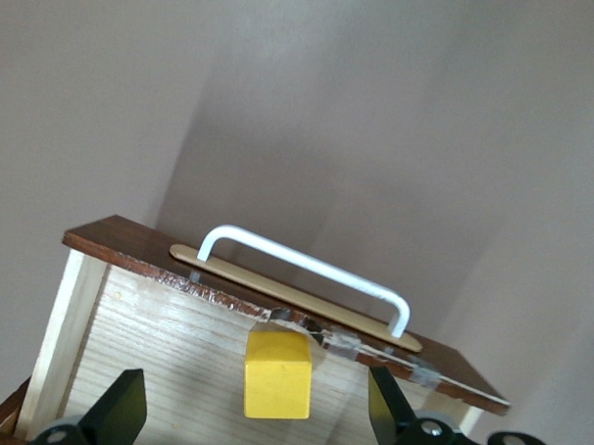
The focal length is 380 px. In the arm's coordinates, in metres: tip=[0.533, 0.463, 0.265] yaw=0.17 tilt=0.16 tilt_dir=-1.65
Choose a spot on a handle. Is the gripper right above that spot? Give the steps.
Handle: pixel (233, 232)
Spot straight below the gripper: (279, 227)
Offset right in the image ≈ -0.028 m
Offset up in the image ≈ 0.033 m
Image right, in the arm's axes = (cos(yaw), sin(yaw)) = (cos(0.17), sin(0.17)) = (0.986, 0.169)
Image up, in the arm's axes = (-sin(yaw), cos(yaw)) = (-0.169, 0.986)
Move = offset right * image right + offset up * image up = -0.028 * (0.986, 0.169) + 0.033 * (-0.169, 0.986) = (-0.033, 0.028) m
Target = tip + move = (0.533, 0.463) + (-0.033, 0.028) = (0.500, 0.491) m
Distance to move = sqrt((-0.033)^2 + 0.028^2) = 0.043 m
Lined up (within 0.02 m)? 0.043 >= 0.02, so no
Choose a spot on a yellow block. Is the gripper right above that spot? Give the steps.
Yellow block: pixel (276, 391)
Spot straight below the gripper: (279, 227)
Offset right in the image ≈ 0.003 m
Offset up in the image ≈ -0.082 m
Image right, in the arm's axes = (cos(yaw), sin(yaw)) = (cos(0.17), sin(0.17)) = (0.986, 0.169)
Image up, in the arm's axes = (-sin(yaw), cos(yaw)) = (-0.169, 0.986)
Move = offset right * image right + offset up * image up = 0.003 * (0.986, 0.169) + (-0.082) * (-0.169, 0.986) = (0.017, -0.080) m
Target = tip + move = (0.533, 0.463) + (0.017, -0.080) = (0.550, 0.383) m
Distance to move = sqrt(0.017^2 + (-0.080)^2) = 0.082 m
Lined up (within 0.02 m)? 0.082 >= 0.02, so no
